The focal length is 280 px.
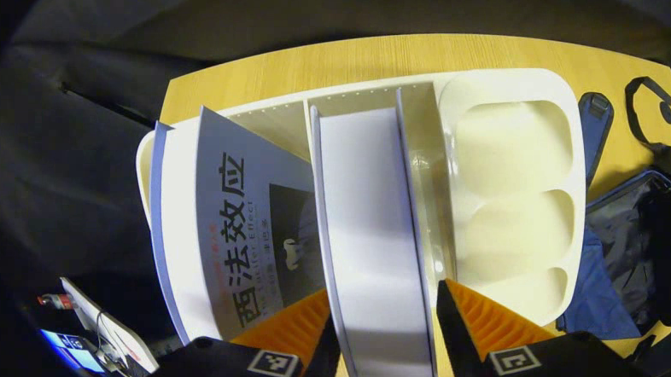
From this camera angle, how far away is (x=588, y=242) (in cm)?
23.5

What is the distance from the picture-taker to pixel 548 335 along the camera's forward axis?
0.06 m

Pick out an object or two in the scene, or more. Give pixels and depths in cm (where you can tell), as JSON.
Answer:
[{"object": "cream bookshelf", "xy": [516, 145]}, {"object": "white book", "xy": [376, 247], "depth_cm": 9.6}, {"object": "lit screen", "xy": [72, 345]}, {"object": "wooden table", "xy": [363, 55], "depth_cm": 33.7}, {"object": "grey-covered book", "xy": [252, 230], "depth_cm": 13.6}]

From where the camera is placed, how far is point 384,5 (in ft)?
0.90

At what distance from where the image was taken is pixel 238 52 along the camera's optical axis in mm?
373

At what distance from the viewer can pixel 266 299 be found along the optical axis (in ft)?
0.44

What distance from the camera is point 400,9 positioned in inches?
11.02

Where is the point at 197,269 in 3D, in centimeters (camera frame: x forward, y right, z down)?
(9.5, -5.7, 3.6)

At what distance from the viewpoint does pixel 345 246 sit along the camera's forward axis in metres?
0.10

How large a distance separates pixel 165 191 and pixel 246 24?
32.9 centimetres

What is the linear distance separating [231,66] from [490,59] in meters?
0.40

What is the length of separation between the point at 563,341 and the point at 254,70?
1.486 ft

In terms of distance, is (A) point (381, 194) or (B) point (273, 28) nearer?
(A) point (381, 194)

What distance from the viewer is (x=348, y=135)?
0.339 feet

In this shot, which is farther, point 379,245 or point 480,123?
point 480,123

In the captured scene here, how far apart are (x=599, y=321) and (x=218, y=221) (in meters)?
0.49

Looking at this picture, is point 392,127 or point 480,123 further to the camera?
point 480,123

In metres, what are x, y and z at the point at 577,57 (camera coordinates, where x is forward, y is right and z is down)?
(0.275, 0.399, -0.259)
